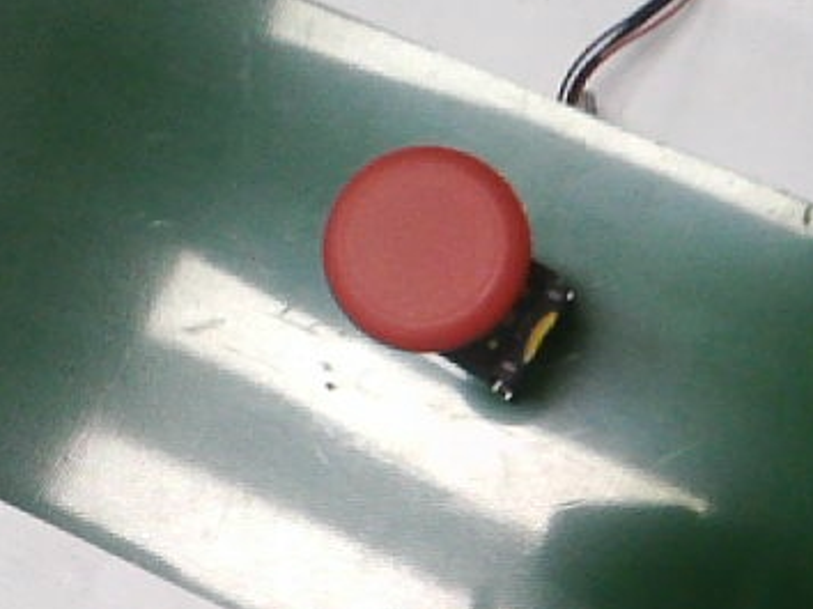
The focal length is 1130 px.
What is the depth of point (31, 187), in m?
0.286
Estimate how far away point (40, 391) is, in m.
0.280
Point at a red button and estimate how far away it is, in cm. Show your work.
Position in the image: (428, 249)
Edges: (324, 249), (529, 249)
Size in the image = 529 - 324 = 205 px
Real size ≈ 3.4 cm
Distance = focal length · real size / size in the image = 1130 · 3.4 / 205 = 18.7 cm
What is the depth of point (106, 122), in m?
0.287
